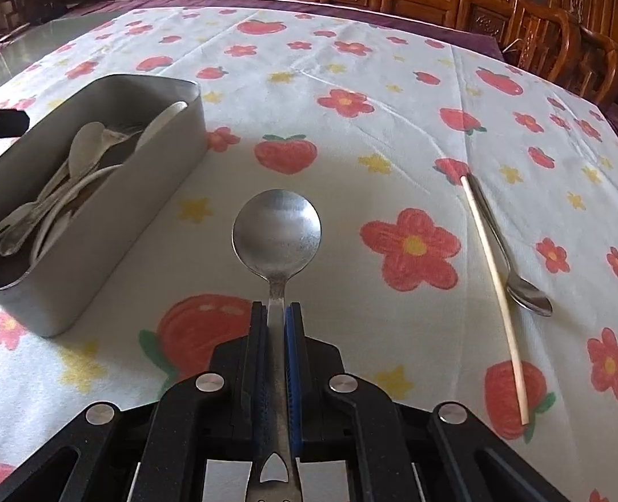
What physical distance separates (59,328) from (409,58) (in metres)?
0.50

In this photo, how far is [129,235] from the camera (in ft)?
0.66

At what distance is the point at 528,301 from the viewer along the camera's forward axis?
0.19 metres

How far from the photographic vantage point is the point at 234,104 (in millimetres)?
316

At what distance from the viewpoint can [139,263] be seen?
0.20 meters

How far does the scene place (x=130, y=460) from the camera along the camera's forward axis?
0.06 metres

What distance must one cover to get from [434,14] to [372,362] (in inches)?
46.99

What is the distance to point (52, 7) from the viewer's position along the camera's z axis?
108.1 cm

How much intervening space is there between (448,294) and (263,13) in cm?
58.3

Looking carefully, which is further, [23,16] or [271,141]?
[23,16]

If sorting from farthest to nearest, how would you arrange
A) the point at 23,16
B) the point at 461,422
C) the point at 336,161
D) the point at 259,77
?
the point at 23,16
the point at 259,77
the point at 336,161
the point at 461,422

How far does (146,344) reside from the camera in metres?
0.17

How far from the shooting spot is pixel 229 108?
0.31m

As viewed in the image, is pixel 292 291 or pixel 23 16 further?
pixel 23 16

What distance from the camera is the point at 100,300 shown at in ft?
0.59

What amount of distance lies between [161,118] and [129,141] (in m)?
0.04

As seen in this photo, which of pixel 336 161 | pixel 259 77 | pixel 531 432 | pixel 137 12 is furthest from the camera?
pixel 137 12

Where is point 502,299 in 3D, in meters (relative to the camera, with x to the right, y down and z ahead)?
(0.123, 0.032, 0.198)

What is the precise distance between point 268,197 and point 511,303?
166 mm

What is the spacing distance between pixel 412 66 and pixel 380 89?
0.349ft

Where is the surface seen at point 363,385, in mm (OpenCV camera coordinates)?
(14, 33, 82)

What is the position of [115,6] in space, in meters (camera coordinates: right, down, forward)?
(-0.796, -1.026, 1.046)

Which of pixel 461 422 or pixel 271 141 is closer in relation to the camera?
pixel 461 422
